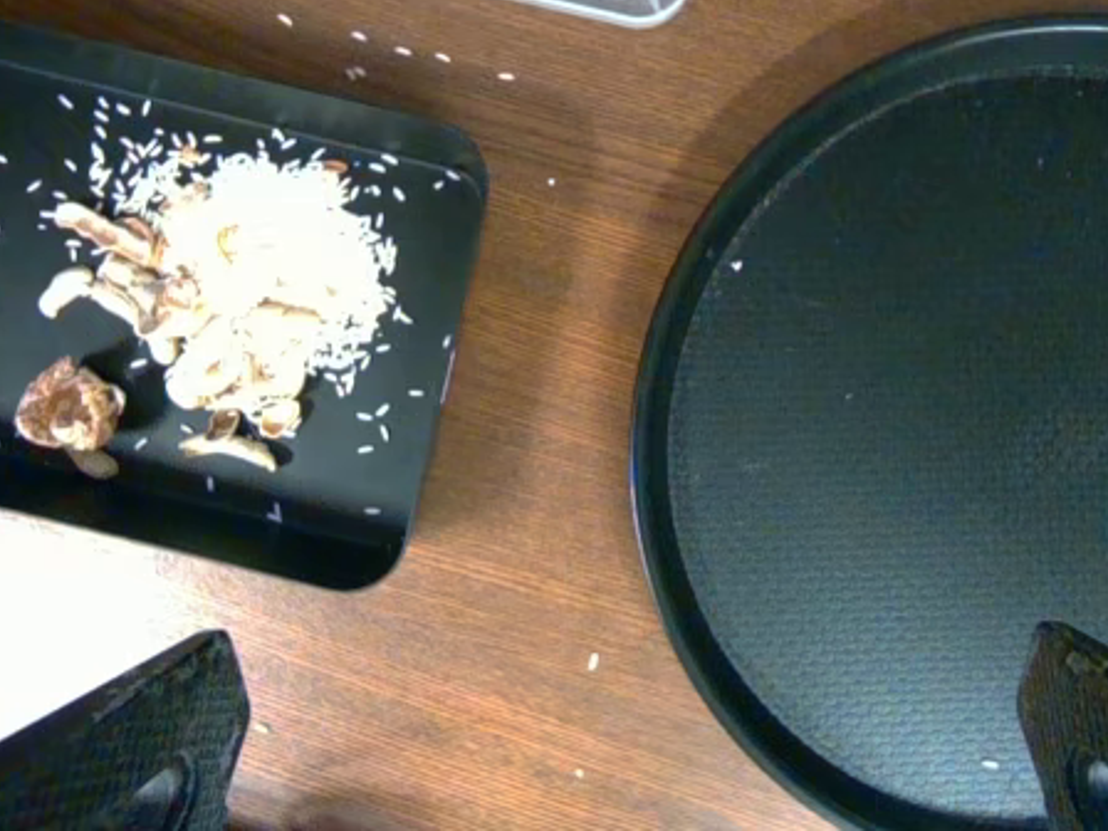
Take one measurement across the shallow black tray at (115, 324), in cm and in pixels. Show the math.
True size ~ 19.5 cm
Edge pixels: (70, 521), (176, 63)
Size in pixels = sqrt((176 - 70)**2 + (521 - 63)**2) = 470 px
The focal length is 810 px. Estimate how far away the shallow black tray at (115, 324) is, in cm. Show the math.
Depth = focal length * true size / size in pixels = 810 * 19.5 / 470 = 33.6 cm
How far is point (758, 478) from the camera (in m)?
0.350
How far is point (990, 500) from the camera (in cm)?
35.0
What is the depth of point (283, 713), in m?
0.357
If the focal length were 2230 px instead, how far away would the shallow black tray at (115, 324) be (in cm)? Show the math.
Depth = focal length * true size / size in pixels = 2230 * 19.5 / 470 = 92.5 cm
